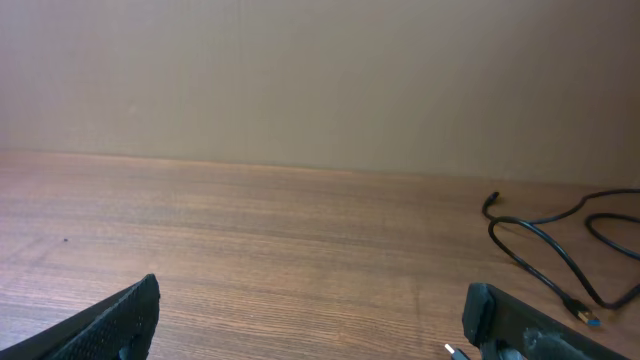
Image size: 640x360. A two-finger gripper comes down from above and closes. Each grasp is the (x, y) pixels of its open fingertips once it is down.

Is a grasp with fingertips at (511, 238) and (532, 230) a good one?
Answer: Yes

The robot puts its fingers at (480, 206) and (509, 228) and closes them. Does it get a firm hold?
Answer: No

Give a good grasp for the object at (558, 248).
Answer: [[491, 217], [522, 243]]

